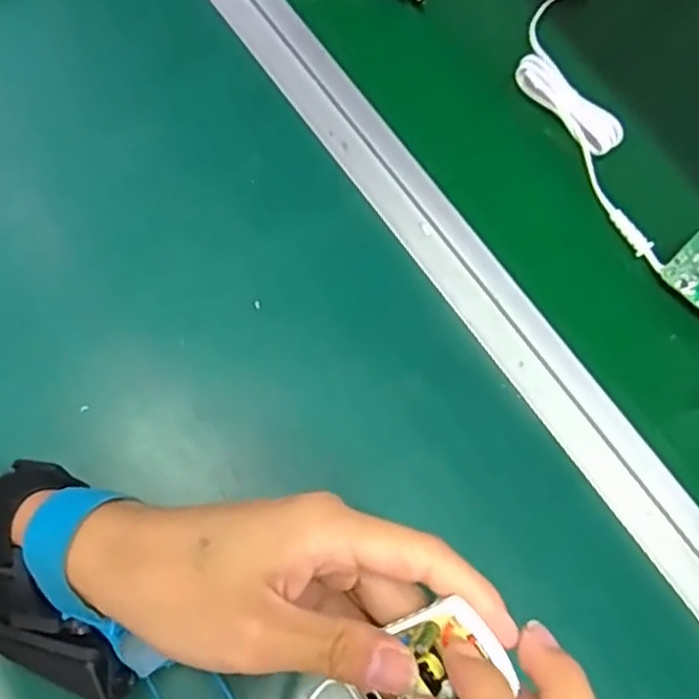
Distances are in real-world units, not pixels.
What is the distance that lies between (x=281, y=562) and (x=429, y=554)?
0.048m

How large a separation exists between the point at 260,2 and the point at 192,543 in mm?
375

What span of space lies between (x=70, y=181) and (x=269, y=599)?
30.7 cm

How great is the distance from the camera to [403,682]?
216mm

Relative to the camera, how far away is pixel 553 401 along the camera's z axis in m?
0.393

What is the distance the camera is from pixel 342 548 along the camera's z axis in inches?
8.79

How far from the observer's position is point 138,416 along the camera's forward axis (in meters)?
0.400

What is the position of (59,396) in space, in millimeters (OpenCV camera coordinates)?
(-161, 27, 394)

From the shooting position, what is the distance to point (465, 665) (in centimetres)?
20.7

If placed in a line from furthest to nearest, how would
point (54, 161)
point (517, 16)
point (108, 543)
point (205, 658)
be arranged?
point (517, 16)
point (54, 161)
point (108, 543)
point (205, 658)

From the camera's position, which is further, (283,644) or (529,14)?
(529,14)

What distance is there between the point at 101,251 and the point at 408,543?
0.284m

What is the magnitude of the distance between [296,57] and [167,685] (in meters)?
0.366

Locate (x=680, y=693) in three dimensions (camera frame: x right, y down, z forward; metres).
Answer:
(0.161, 0.168, 0.335)

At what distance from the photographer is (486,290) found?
420 millimetres

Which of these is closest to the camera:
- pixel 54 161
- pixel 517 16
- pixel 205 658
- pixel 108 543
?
pixel 205 658

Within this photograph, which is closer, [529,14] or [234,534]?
[234,534]

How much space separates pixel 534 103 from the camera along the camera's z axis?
1.567 feet

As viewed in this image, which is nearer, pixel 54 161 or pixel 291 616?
pixel 291 616

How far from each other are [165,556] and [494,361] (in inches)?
8.99

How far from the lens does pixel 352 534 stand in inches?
8.86

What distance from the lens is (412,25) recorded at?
0.499 metres

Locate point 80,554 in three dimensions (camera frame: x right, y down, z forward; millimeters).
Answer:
(-91, 70, 235)
